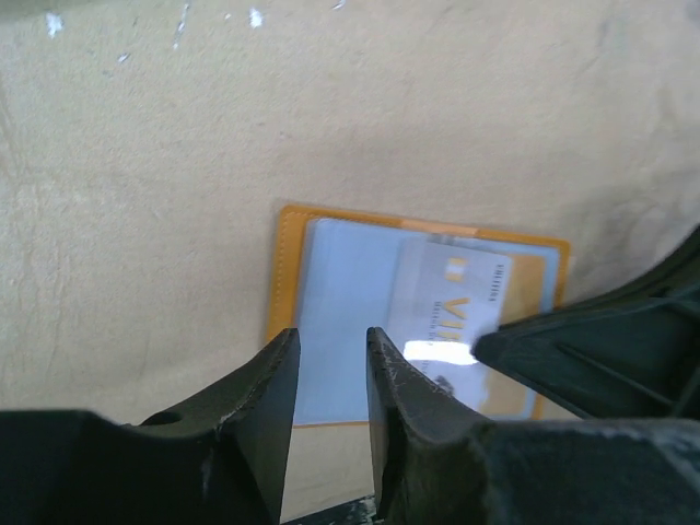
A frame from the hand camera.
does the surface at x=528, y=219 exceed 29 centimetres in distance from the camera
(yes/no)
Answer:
no
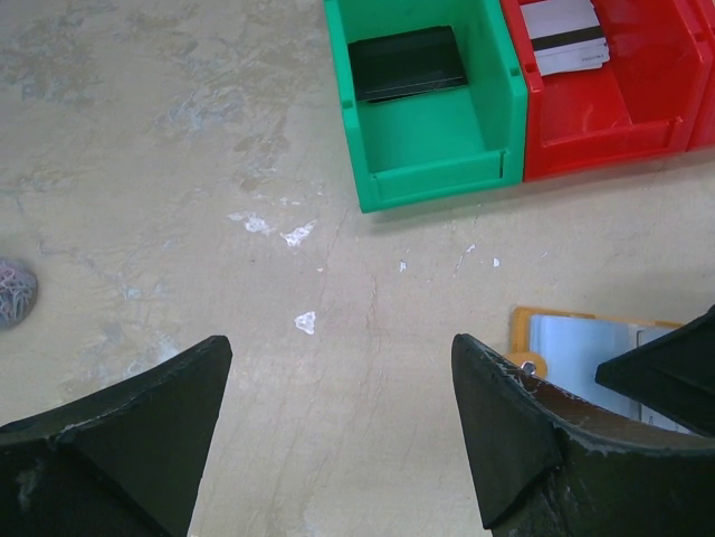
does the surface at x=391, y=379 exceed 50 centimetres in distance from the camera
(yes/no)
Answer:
no
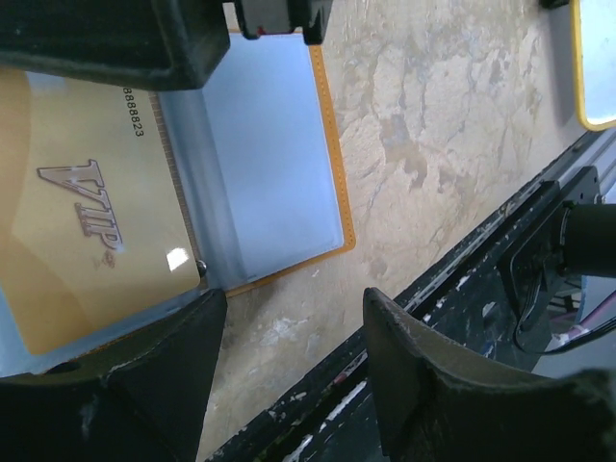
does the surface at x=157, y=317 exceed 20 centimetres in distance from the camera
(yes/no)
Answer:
no
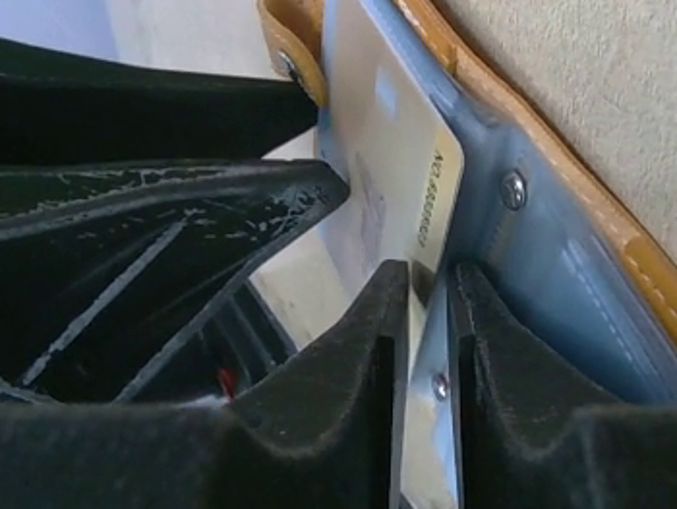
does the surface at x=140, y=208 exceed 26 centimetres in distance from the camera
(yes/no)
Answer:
no
